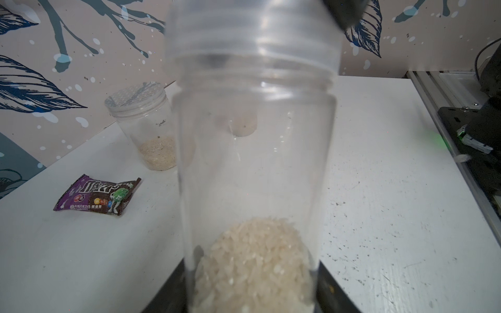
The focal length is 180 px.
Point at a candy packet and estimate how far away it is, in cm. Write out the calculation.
Pixel: (91, 194)
Endpoints: (96, 211), (98, 180)
Size in pixels = √((98 - 96)² + (211 - 180)²) = 31 px
Physical size ≈ 4.7 cm
Distance = focal length · physical size / size in pixels = 180 · 4.7 / 31 = 27.3 cm
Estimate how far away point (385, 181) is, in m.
0.259
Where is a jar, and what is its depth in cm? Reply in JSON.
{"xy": [138, 106], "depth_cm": 24.4}
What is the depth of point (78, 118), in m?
0.431
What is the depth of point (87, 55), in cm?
43.2
